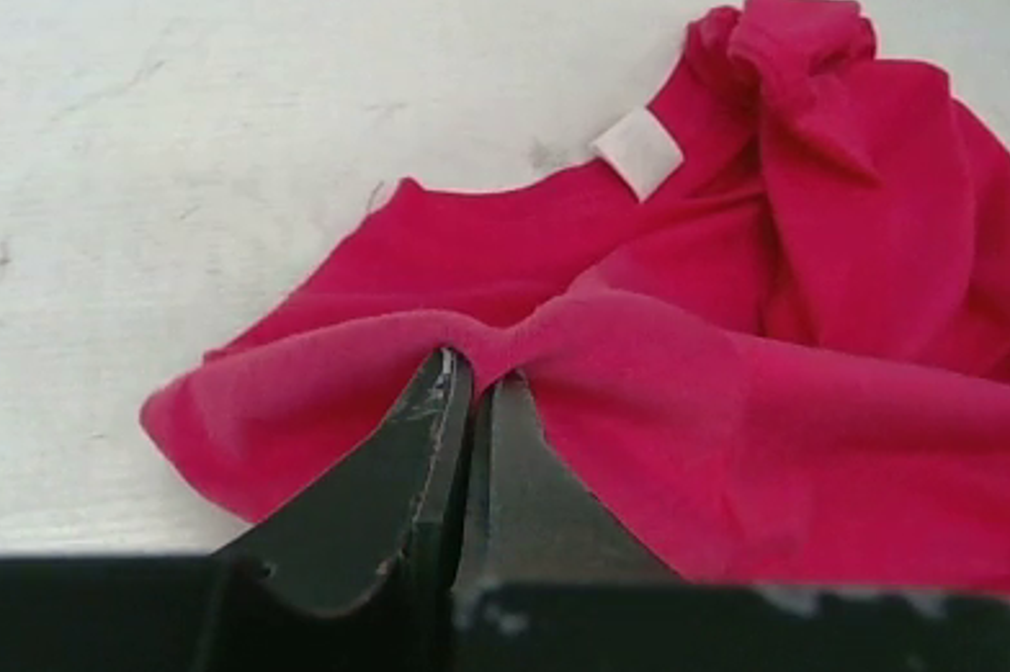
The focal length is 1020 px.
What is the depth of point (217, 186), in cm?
35.2
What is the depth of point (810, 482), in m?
0.33
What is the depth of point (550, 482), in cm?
9.5
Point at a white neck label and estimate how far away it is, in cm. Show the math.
Location: (637, 155)
Edge pixels: (613, 123), (666, 176)
Size in the image = √((666 − 613)² + (176 − 123)²) = 75 px
True size ≈ 2.8 cm
Distance from the camera = focal length × true size ÷ size in the image = 1020 × 2.8 ÷ 75 = 38.1 cm
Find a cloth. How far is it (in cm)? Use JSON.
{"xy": [851, 384], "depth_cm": 32.0}
